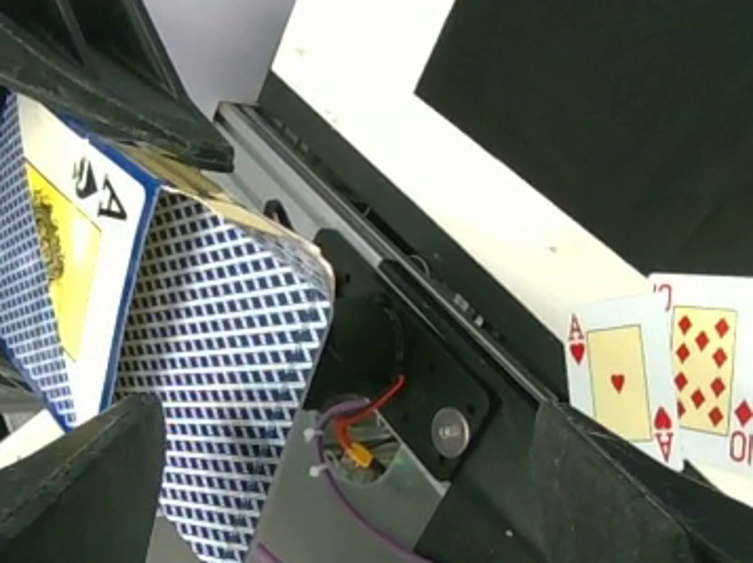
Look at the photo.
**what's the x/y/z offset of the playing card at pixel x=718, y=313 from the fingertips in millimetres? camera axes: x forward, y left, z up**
236, -167, 18

